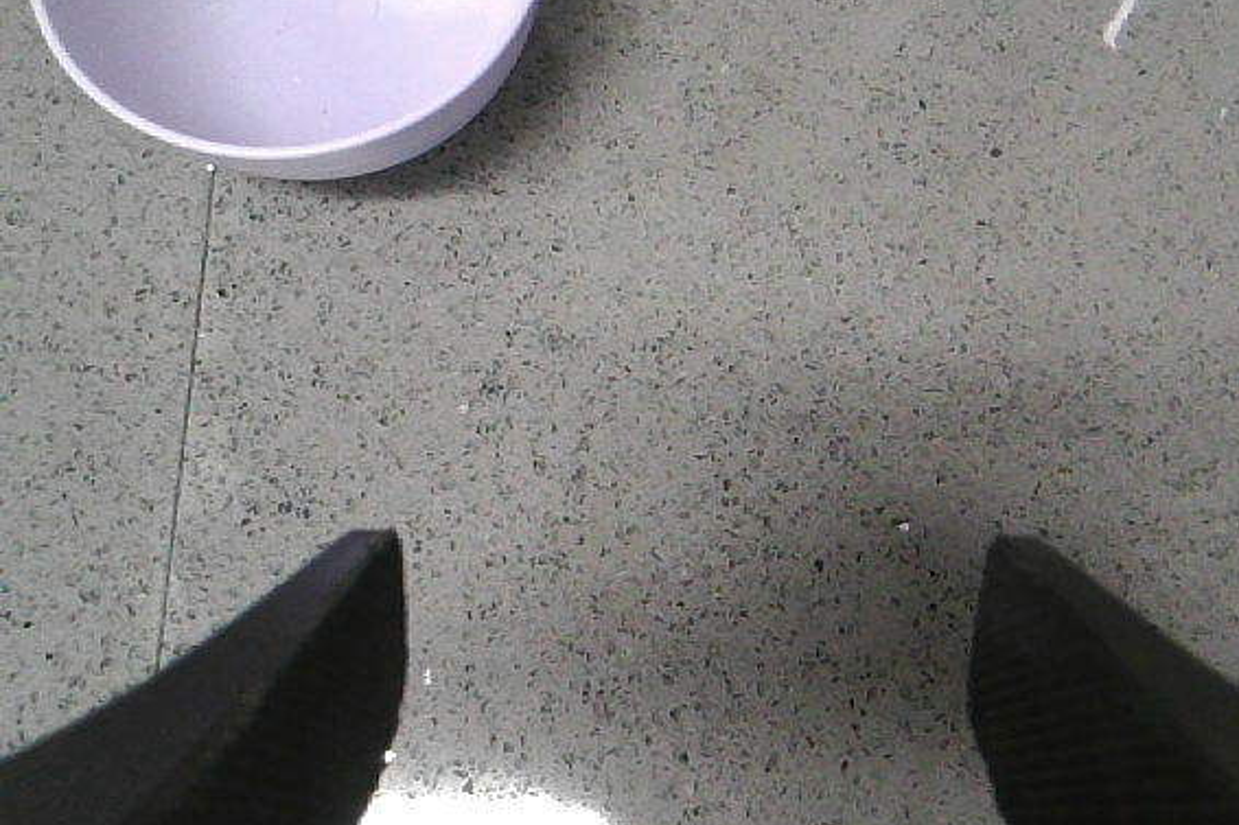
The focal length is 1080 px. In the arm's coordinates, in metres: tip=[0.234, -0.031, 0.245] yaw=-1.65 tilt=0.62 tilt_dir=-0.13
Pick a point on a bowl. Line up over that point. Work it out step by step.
Bowl: at (290, 14)
Going straight down, the gripper lands at: (657, 611)
Gap right in the picture ~ -0.115 m
Gap up in the picture ~ 0.174 m
Picture right, in the arm's axes = (cos(yaw), sin(yaw)) = (cos(-1.65), sin(-1.65)) = (-0.079, -0.997)
Picture up, in the arm's axes = (-sin(yaw), cos(yaw)) = (0.997, -0.079)
Move = gap right * picture right + gap up * picture up = -0.115 * (-0.079, -0.997) + 0.174 * (0.997, -0.079) = (0.183, 0.101) m
Goal = tip + move = (0.234, -0.031) + (0.183, 0.101) = (0.417, 0.070) m
Distance to move = sqrt(0.183**2 + 0.101**2) = 0.209 m
Already lined up (within 0.02 m)? 0.209 >= 0.02, so no
